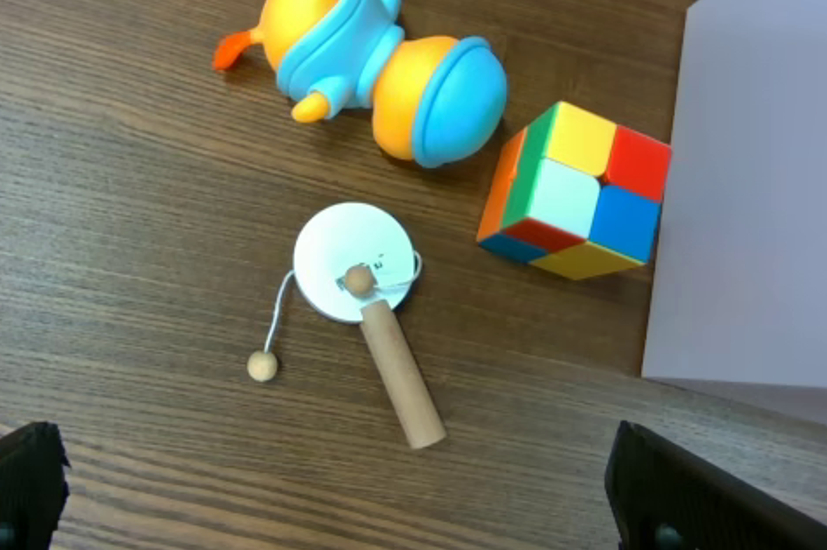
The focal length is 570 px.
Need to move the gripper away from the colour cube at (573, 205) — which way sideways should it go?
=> Left.
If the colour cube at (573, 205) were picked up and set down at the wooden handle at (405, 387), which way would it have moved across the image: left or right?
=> Left.
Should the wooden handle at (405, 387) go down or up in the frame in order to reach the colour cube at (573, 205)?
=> Up.
